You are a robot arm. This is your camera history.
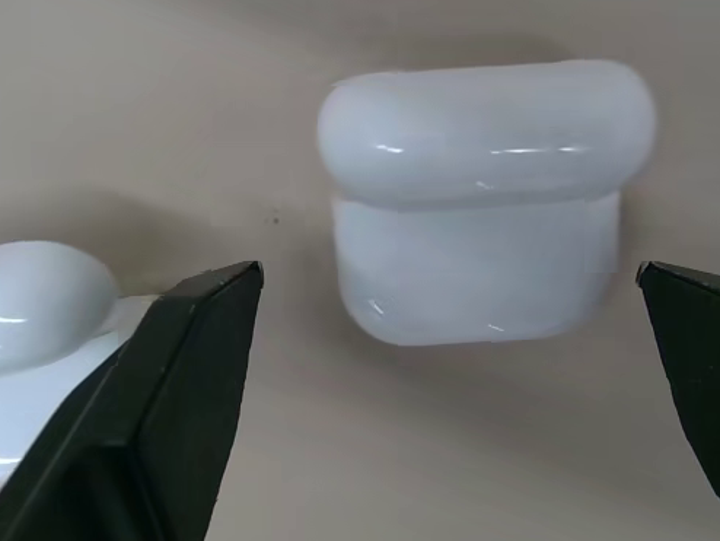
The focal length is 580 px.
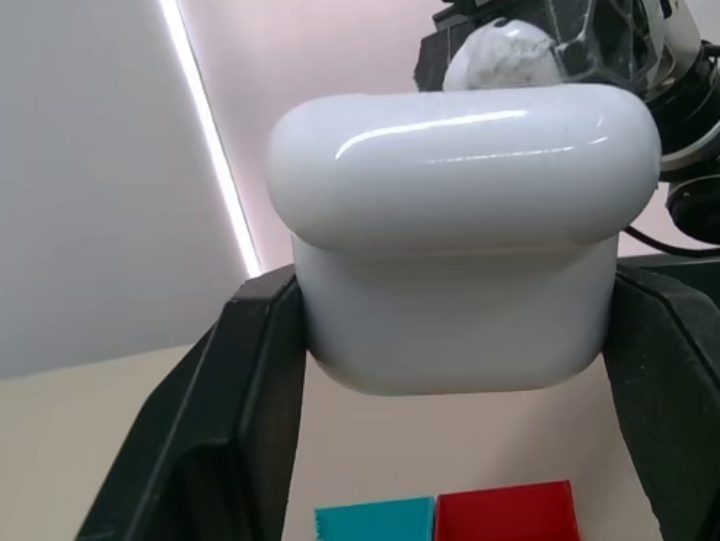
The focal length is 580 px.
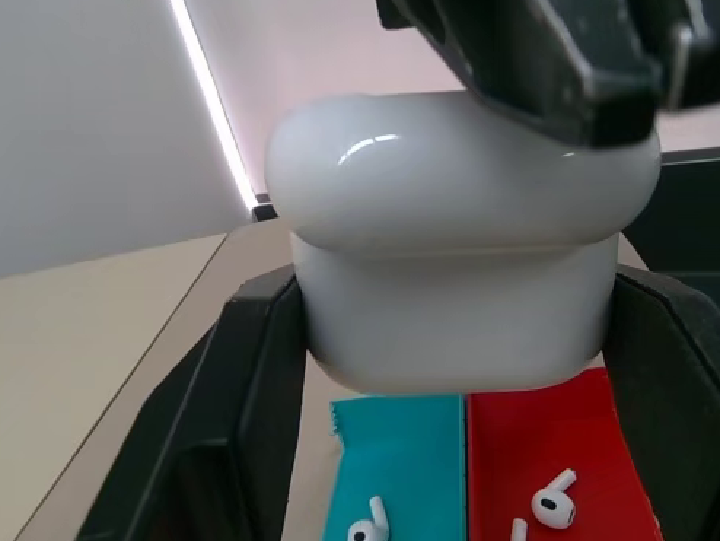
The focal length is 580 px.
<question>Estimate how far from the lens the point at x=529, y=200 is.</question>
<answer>6.8 centimetres</answer>
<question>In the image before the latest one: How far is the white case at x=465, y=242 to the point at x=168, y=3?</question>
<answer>101.8 centimetres</answer>
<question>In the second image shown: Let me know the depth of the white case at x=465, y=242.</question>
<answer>7.4 centimetres</answer>
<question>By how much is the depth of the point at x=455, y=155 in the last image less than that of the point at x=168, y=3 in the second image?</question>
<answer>86.9 centimetres</answer>
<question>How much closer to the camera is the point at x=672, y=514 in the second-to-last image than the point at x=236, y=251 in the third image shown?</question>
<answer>55.1 centimetres</answer>
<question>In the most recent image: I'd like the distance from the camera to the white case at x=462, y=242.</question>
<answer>7.3 centimetres</answer>
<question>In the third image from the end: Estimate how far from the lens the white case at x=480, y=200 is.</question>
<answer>8.6 centimetres</answer>
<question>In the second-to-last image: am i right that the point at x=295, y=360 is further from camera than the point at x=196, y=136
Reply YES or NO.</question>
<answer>NO</answer>
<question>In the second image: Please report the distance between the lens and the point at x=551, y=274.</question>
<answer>8.2 centimetres</answer>
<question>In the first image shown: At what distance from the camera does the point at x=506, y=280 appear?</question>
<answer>9.5 centimetres</answer>
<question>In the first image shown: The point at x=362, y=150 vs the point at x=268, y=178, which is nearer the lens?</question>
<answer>The point at x=362, y=150</answer>
